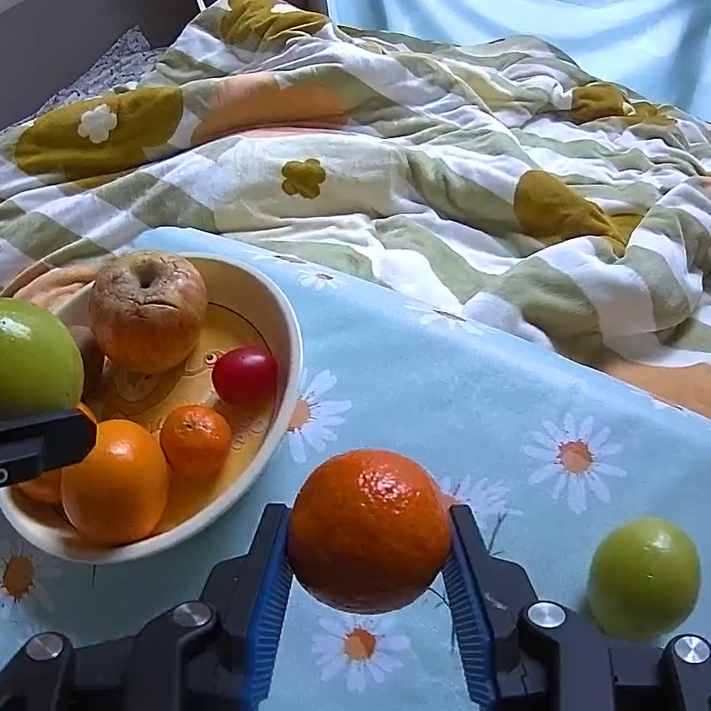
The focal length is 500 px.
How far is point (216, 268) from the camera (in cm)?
29.5
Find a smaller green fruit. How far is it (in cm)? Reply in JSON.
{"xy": [644, 575], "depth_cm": 16.2}
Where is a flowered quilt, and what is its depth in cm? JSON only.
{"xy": [491, 183], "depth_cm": 60.3}
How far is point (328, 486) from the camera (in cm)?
10.4
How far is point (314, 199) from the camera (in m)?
0.658
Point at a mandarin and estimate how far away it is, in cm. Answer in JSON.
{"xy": [369, 535], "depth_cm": 9.5}
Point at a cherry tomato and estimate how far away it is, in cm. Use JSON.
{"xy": [247, 373], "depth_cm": 25.1}
